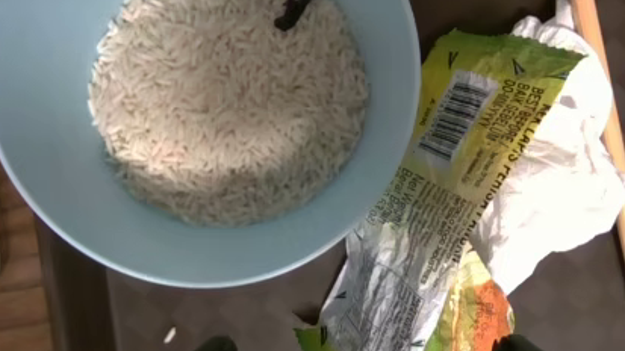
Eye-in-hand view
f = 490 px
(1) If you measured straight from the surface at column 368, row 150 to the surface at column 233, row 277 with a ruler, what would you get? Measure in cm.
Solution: It's about 6.0 centimeters.
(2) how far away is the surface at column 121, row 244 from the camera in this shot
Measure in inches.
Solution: 6.0 inches, roughly.
